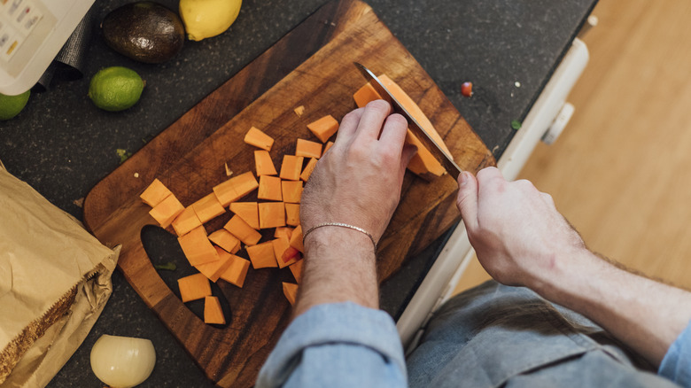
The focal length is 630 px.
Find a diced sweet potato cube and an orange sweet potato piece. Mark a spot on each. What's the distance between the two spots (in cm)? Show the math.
Diced sweet potato cube: pixel (235, 188), depth ≈ 69.8 cm
Orange sweet potato piece: pixel (415, 111), depth ≈ 69.8 cm
Difference in the image plane ≈ 21.6 cm
Depth difference = 69.8 - 69.8 = 0.0 cm
Total distance = sqrt(difference in the image plane^2 + depth difference^2) = sqrt(21.6^2 + 0.0^2) = 21.6 cm
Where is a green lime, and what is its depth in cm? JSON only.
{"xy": [115, 89], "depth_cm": 68.7}
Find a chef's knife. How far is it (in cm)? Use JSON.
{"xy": [412, 123], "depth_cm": 66.6}
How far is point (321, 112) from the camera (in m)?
0.725
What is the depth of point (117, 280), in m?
0.707
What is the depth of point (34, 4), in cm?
57.9
